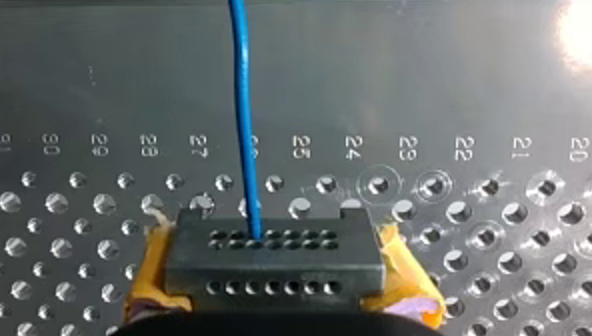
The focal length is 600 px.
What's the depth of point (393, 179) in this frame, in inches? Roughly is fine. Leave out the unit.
9
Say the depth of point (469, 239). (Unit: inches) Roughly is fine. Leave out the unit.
9
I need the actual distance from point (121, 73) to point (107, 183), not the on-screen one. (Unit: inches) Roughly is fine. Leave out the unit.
2
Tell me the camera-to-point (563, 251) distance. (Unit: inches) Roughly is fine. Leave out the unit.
9
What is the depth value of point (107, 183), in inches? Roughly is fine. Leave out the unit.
9
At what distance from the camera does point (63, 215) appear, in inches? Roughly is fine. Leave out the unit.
10
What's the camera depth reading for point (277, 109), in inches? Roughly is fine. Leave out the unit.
9
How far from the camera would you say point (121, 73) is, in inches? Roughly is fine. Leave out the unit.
9
